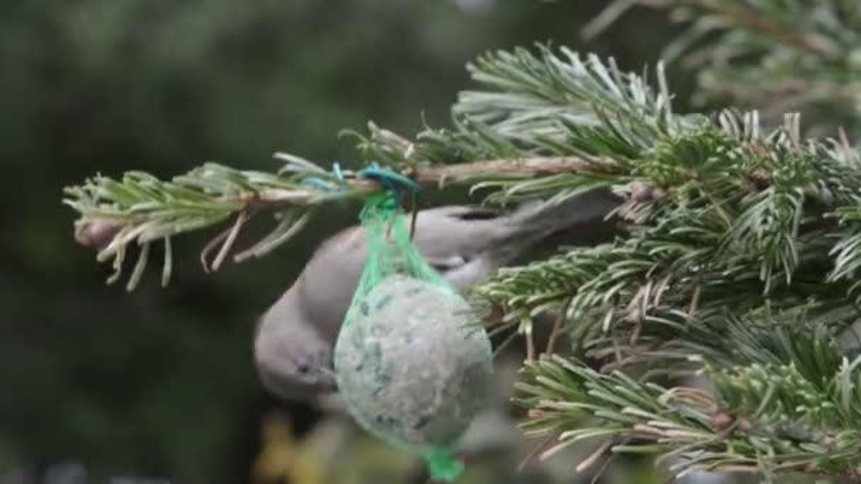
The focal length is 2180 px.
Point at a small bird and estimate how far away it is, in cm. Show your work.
Position in the image: (438, 242)
Endpoints: (254, 350), (608, 191)
Apparent size = √((608 - 254)² + (350 - 191)²) = 388 px
Actual size ≈ 15.9 cm
Depth = focal length × actual size / apparent size = 2180 × 15.9 / 388 = 89.3 cm
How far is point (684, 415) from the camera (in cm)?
66.0
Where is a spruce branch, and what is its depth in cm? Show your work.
Position in the image: (242, 201)
Endpoints: (77, 227), (608, 163)
Apparent size = √((608 - 77)² + (227 - 163)²) = 535 px
Actual size ≈ 18.0 cm
Depth = focal length × actual size / apparent size = 2180 × 18.0 / 535 = 73.3 cm
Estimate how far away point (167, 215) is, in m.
0.731
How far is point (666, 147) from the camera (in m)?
0.700
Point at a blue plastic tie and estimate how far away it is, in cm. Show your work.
Position in the image: (390, 179)
Endpoints: (361, 170), (421, 188)
Apparent size = √((421 - 361)² + (188 - 170)²) = 63 px
Actual size ≈ 2.1 cm
Depth = focal length × actual size / apparent size = 2180 × 2.1 / 63 = 72.7 cm
